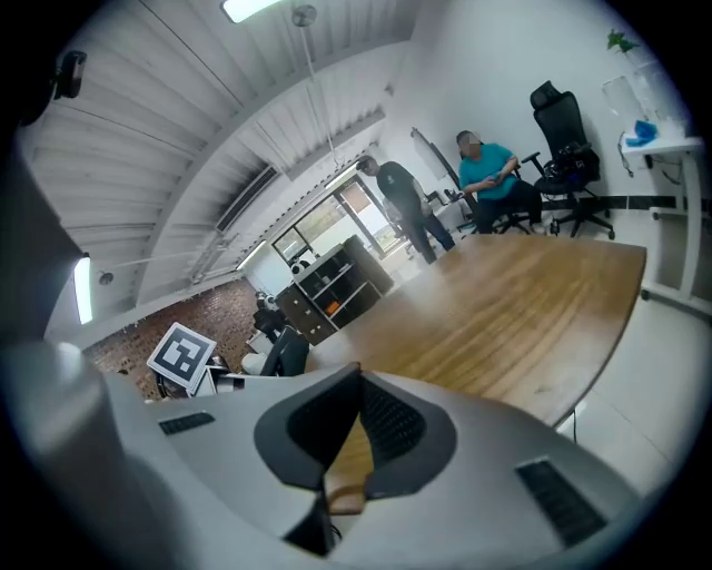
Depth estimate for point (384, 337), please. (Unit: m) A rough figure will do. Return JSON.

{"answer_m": 0.4}

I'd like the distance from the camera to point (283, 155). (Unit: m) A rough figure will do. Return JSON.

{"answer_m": 2.1}

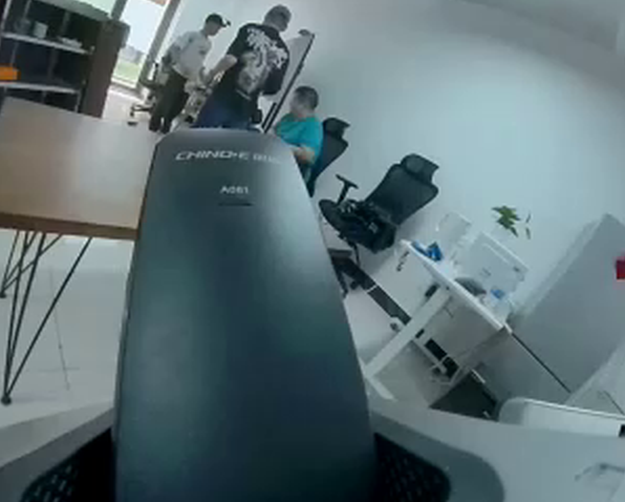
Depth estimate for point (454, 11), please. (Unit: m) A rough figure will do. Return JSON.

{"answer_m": 2.2}

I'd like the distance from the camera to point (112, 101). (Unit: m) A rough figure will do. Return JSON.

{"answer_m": 3.1}

